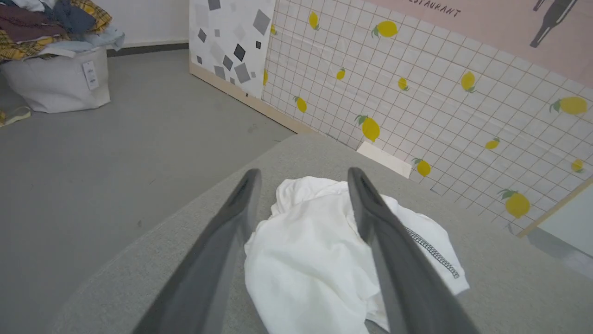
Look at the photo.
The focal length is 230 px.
Out of the panel at column 231, row 42 and the spot at column 379, row 41, the one further from the camera is the panel at column 231, row 42.
distance from the spot at column 324, row 134 to the spot at column 379, row 41 is roughly 440 millimeters
The spot at column 188, row 131 is at a depth of 1020 millimeters.
The spot at column 217, row 196 is at a depth of 316 millimeters.
Taking the spot at column 436, row 57 as the reference, the spot at column 242, row 36 is farther away by 353 millimeters.
Relative to the camera, the spot at column 324, row 134 sits at a depth of 1082 millimeters.
The picture puts the spot at column 469, row 101 at a depth of 742 millimeters.
